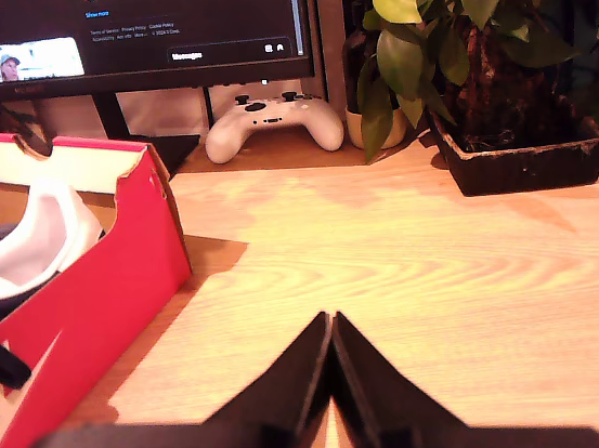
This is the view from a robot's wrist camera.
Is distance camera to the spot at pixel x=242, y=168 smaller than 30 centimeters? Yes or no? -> no
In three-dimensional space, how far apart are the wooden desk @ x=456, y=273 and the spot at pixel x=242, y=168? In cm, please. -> Somewhere around 29 centimeters.
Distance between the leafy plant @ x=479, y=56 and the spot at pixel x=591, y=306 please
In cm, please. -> 25 centimeters or so.
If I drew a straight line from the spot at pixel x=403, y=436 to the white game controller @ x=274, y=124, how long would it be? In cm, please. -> About 54 centimeters.
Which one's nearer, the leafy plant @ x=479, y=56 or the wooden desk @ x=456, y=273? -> The wooden desk.
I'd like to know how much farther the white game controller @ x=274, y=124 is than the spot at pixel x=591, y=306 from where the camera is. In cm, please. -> Estimated 27 centimeters.
